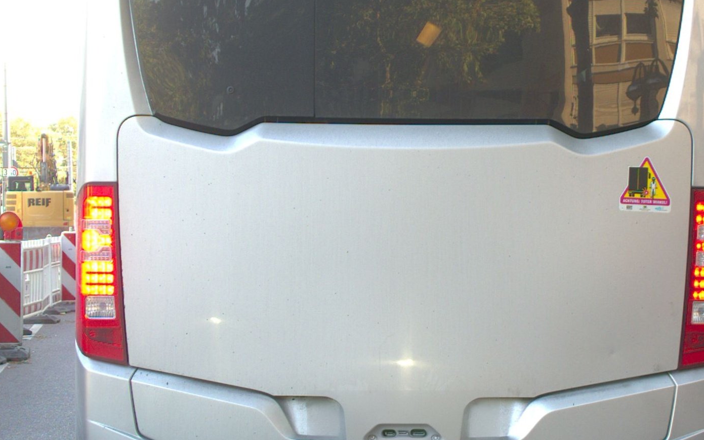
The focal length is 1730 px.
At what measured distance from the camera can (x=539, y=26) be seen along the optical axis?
6.48 m

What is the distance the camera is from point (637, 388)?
6501mm

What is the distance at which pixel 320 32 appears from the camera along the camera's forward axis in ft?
21.2

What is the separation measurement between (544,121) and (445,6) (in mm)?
569

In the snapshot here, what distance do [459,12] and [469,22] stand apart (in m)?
0.06

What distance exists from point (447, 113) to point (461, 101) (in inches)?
3.5

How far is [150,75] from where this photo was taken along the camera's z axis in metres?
6.51

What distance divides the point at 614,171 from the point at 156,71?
68.7 inches

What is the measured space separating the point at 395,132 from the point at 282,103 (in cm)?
43

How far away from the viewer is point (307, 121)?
6.47 meters

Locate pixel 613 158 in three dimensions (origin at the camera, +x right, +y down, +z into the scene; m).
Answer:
(0.97, -0.23, 6.48)

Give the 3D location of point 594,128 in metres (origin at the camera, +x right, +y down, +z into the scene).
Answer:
(0.91, -0.34, 6.53)

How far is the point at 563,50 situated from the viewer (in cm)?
643

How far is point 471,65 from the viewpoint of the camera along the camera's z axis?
646 cm

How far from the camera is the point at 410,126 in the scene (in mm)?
6452

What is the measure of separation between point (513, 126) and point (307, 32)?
2.78 feet

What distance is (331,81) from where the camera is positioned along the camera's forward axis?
6.43m

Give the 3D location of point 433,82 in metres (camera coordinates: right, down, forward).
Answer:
(0.30, -0.51, 6.49)
